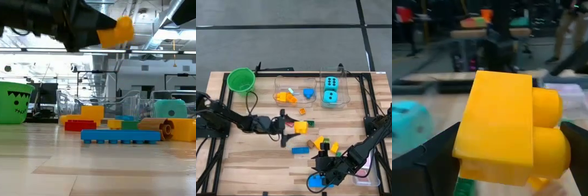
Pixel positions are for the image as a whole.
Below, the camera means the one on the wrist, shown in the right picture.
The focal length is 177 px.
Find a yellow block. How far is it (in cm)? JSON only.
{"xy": [508, 130], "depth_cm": 9.0}
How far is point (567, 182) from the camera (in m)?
0.28
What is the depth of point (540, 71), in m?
0.70
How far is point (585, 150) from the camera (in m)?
0.08
